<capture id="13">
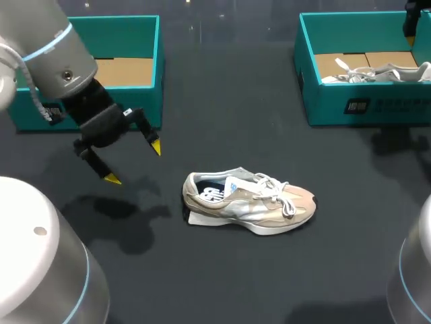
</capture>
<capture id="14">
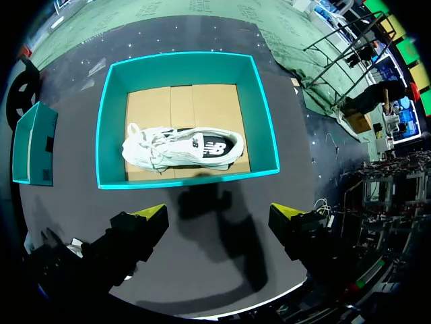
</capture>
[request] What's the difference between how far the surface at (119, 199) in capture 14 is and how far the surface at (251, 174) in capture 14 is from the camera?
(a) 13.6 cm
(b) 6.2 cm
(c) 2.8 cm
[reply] b
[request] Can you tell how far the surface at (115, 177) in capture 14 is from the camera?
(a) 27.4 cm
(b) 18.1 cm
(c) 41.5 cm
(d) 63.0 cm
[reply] a
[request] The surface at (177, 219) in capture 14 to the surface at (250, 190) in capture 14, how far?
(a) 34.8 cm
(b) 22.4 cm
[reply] b
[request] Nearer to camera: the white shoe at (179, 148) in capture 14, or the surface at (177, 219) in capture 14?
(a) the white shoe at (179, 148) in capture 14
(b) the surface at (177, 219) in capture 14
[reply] a
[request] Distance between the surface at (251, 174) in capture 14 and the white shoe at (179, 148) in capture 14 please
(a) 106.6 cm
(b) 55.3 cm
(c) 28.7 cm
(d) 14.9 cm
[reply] d
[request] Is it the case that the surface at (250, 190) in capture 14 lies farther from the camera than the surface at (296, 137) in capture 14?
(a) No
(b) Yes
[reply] a
